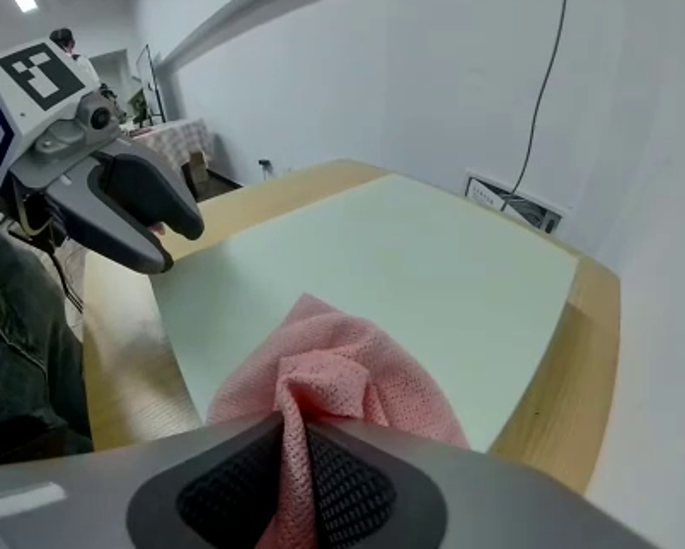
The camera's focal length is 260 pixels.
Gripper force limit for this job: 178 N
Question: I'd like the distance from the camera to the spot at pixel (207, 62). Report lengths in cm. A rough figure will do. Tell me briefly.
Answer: 164 centimeters.

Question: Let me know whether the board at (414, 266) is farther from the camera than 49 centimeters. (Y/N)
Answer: N.

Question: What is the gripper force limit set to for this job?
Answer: 178 N

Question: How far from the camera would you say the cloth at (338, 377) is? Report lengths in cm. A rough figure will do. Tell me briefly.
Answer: Estimated at 11 centimeters.

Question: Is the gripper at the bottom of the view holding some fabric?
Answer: Yes, it is.

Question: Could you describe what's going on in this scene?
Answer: A gripper in the foreground is holding a crumpled pink cloth over a wooden table with a pale green sheet on it. Another gripper with a black-and-white marker is at the left, and there are plain white walls behind the table.

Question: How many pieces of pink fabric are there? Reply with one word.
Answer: One

